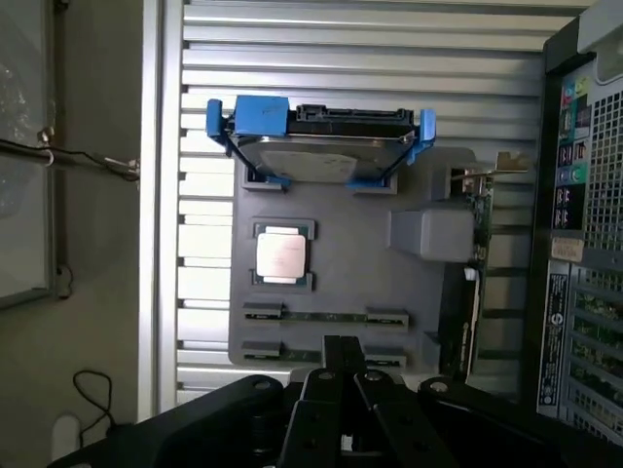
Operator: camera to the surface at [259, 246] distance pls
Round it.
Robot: about 34 centimeters
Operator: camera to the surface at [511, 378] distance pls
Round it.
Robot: about 36 centimeters
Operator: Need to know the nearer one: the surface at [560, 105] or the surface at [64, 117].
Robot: the surface at [560, 105]
